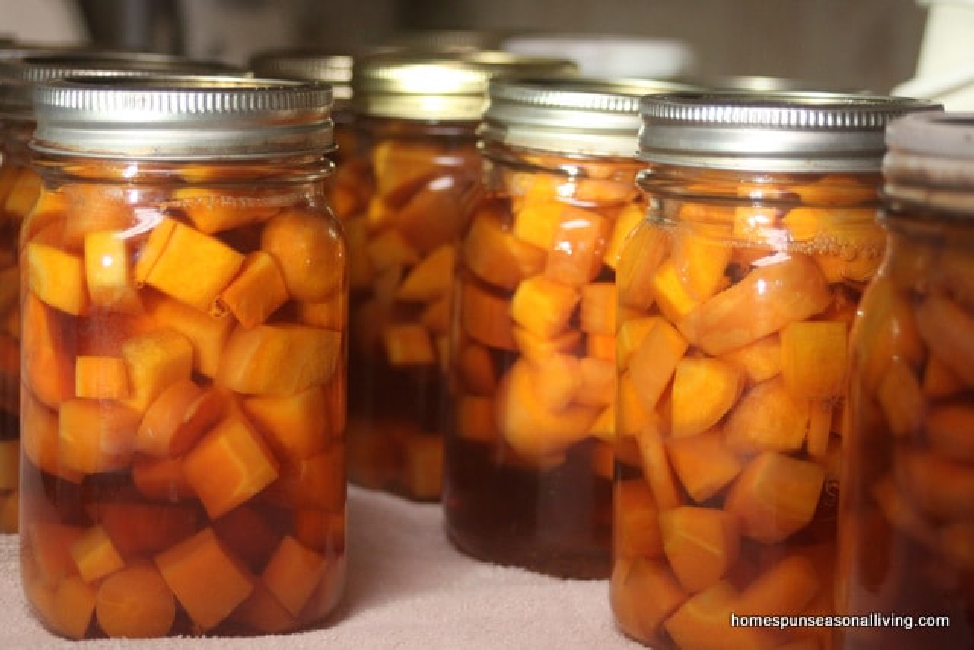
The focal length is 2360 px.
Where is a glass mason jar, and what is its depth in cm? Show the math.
Position in the image: (184, 358)
Edges: (184, 79), (184, 632)
Span in pixels = 632 - 79 = 553 px
Actual span ≈ 16.4 cm
Depth = focal length * actual span / span in pixels = 2360 * 16.4 / 553 = 70.0 cm
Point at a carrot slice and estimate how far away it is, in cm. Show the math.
Position in the image: (204, 579)
Edges: (178, 544), (230, 611)
Span in pixels = sqrt((230 - 178)^2 + (611 - 544)^2) = 85 px
Actual span ≈ 2.5 cm
Depth = focal length * actual span / span in pixels = 2360 * 2.5 / 85 = 69.4 cm
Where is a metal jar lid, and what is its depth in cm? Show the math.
Position in the image: (183, 117)
Edges: (37, 117), (329, 117)
Span in pixels = 329 - 37 = 292 px
Actual span ≈ 8.5 cm
Depth = focal length * actual span / span in pixels = 2360 * 8.5 / 292 = 68.7 cm
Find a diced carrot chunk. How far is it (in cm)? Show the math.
Position in the image: (758, 305)
Edges: (687, 337), (821, 276)
Span in pixels = sqrt((821 - 687)^2 + (337 - 276)^2) = 147 px
Actual span ≈ 4.2 cm
Depth = focal length * actual span / span in pixels = 2360 * 4.2 / 147 = 67.4 cm
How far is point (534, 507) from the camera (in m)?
0.785
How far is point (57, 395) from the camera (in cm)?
70.5
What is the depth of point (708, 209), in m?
0.692
